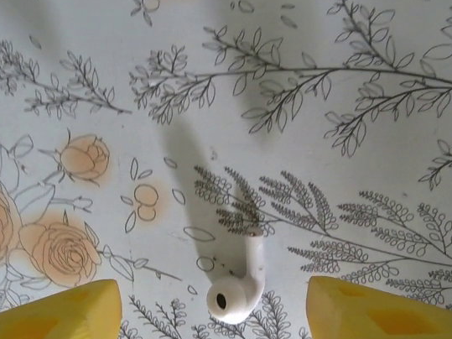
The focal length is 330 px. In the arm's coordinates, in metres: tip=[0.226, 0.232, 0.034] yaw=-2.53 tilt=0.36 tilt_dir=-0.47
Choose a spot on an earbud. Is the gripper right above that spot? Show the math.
Earbud: pixel (233, 296)
Spot straight below the gripper: (225, 262)
Offset right in the picture ≈ 0.004 m
Offset up in the picture ≈ -0.009 m
Picture right, in the arm's axes = (cos(yaw), sin(yaw)) = (cos(-2.53), sin(-2.53)) = (-0.819, -0.574)
Picture up, in the arm's axes = (-sin(yaw), cos(yaw)) = (0.574, -0.819)
Move = offset right × picture right + offset up × picture up = 0.004 × (-0.819, -0.574) + (-0.009) × (0.574, -0.819) = (-0.008, 0.005) m
Goal = tip + move = (0.226, 0.232) + (-0.008, 0.005) = (0.218, 0.237) m
Distance to move = √((-0.008)² + 0.005²) = 0.009 m
Lined up (within 0.02 m)? 0.009 < 0.02, so yes
